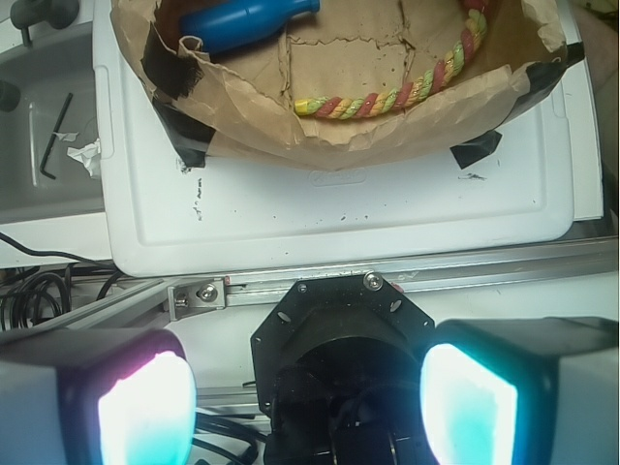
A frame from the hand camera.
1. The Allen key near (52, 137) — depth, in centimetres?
32 cm
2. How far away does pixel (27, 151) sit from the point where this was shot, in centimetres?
33 cm
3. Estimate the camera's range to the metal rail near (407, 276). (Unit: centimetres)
29 cm
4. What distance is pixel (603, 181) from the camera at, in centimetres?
27 cm
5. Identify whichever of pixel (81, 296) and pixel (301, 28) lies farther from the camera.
pixel (81, 296)
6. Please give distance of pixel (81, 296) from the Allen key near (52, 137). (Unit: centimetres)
17 cm
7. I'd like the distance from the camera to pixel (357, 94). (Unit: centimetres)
27 cm
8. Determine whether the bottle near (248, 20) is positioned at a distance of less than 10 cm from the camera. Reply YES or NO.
NO
